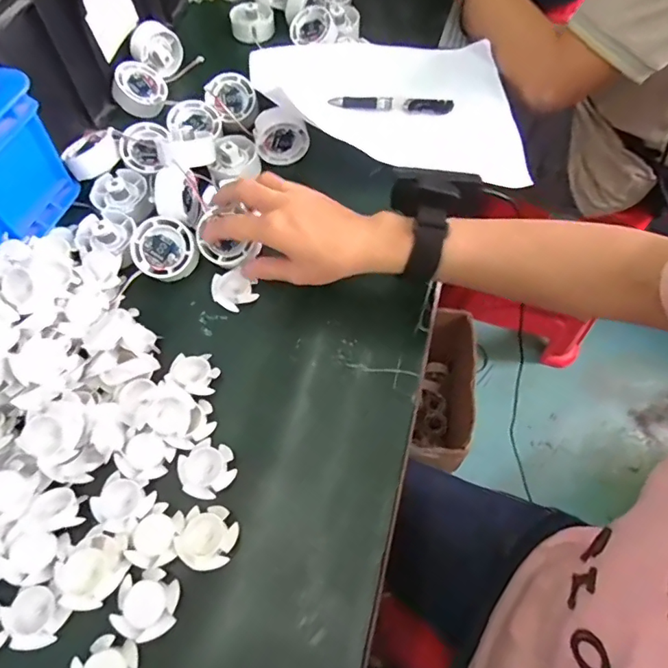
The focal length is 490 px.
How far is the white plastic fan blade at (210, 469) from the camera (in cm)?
35.6
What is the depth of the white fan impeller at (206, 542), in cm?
33.5
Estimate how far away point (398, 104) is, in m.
0.549
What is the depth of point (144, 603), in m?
0.309
